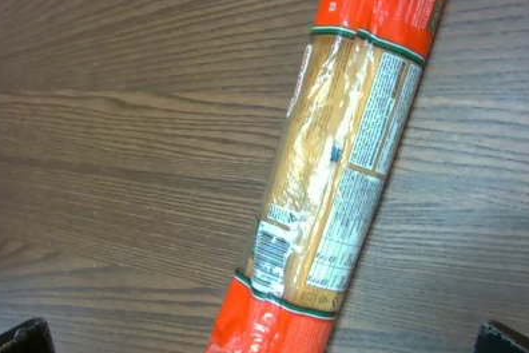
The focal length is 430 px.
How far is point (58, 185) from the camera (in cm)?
44.5
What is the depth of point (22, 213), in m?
0.464
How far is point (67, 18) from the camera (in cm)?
45.6
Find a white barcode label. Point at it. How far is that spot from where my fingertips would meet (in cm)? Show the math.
Where the fingertips would meet: at (259, 344), depth ≈ 9.5 cm
White barcode label: at (271, 249), depth ≈ 29.1 cm
Forward = object depth − fingertip depth = 29.1 − 9.5 = 19.6 cm
Right of the fingertips ≈ 0.8 cm
Down from the fingertips ≈ 0.8 cm
Distance = √(forward² + right² + down²) = √(19.6² + 0.8² + 0.8²) = 19.6 cm
